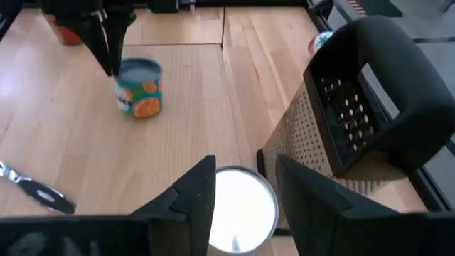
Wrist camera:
Verify: width of the can at x=139, y=77 > 3.5 centimetres? (yes/no)
Answer:
yes
Okay, and how long is the can at x=139, y=77, in cm? Digits only.
Answer:
8.0
Say the depth of the can at x=139, y=77. I need it in cm. Digits only.
Answer:
29.7
